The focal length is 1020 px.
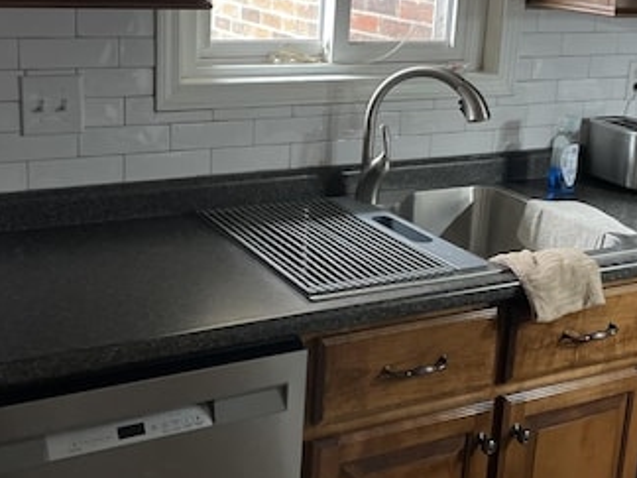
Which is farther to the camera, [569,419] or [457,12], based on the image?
[457,12]

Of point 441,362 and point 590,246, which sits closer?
point 441,362

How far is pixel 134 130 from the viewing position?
6.91 feet

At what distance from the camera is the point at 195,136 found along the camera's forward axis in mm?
2174

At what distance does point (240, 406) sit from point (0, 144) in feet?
2.46

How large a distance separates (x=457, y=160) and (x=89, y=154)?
3.04 feet

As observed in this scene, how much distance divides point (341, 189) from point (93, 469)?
3.30 feet

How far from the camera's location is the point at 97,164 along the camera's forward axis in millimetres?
2089

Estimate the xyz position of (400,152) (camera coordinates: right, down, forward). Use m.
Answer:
(0.20, -0.21, 2.45)

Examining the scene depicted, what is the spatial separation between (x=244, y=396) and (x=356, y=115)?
91 centimetres

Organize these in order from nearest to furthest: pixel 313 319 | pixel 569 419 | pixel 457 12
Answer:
pixel 313 319 < pixel 569 419 < pixel 457 12

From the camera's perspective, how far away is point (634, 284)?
2.06 meters

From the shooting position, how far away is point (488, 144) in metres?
2.57

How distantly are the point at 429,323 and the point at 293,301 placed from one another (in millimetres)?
270

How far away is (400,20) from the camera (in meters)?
2.50

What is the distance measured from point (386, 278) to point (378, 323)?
0.29 ft

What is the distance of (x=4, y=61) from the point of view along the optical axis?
1940 millimetres

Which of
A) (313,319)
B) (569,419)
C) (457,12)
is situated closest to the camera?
(313,319)

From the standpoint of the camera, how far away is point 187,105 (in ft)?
7.01

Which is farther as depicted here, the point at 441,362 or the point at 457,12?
the point at 457,12

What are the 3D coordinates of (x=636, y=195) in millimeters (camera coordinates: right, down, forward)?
(785, -108, 2519)

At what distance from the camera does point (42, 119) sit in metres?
2.00

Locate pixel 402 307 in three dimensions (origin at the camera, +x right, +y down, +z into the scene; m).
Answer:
(0.14, 0.12, 1.77)
